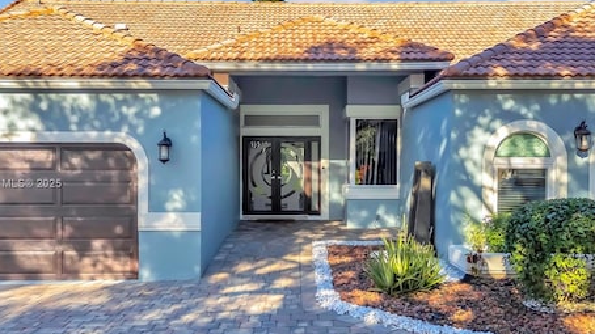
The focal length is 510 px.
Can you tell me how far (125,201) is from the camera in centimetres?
864

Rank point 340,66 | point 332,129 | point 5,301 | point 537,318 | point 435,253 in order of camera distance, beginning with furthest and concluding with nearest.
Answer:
point 332,129, point 340,66, point 435,253, point 5,301, point 537,318

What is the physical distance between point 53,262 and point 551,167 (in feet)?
28.4

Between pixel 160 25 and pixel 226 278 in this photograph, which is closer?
pixel 226 278

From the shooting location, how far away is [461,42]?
46.2ft

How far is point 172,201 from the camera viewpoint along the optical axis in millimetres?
8602

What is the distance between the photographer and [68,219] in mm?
8662

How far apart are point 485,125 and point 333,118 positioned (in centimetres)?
653

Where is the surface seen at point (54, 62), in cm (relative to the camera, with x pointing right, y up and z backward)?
(-405, 174, -865)

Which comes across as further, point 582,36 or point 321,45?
point 321,45

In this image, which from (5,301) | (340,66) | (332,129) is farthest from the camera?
(332,129)

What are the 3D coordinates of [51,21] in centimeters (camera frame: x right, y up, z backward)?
(-481, 284, -1020)

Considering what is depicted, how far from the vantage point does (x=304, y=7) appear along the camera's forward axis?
1726 cm

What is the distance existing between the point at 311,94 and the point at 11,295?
9.31 m

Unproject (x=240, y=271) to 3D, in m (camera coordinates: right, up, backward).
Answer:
(-1.02, -1.89, -9.09)

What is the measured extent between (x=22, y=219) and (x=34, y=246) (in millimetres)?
503

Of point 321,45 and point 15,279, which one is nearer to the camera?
point 15,279

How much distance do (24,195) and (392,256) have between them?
6.18m

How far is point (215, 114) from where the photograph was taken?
10.2 m

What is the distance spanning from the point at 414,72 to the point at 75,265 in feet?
26.9

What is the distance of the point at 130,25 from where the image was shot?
1579cm

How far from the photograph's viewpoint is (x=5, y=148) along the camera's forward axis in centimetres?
869

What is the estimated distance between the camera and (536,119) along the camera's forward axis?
8.62m
